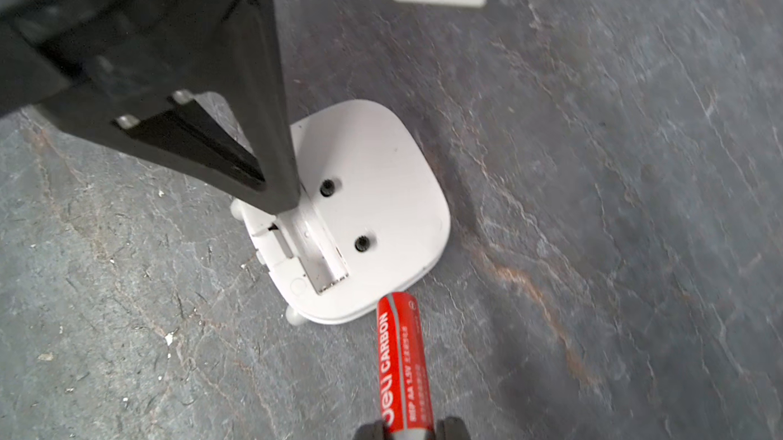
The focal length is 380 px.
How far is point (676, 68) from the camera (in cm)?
27.2
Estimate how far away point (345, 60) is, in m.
0.232
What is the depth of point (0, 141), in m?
0.193
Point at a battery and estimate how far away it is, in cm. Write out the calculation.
Location: (404, 377)
Edges: (379, 388), (428, 382)
Span in the image = √((428 - 379)² + (388 - 382)²) = 49 px
Real span ≈ 1.3 cm
Depth = focal length · real span / span in the image = 380 · 1.3 / 49 = 10.1 cm
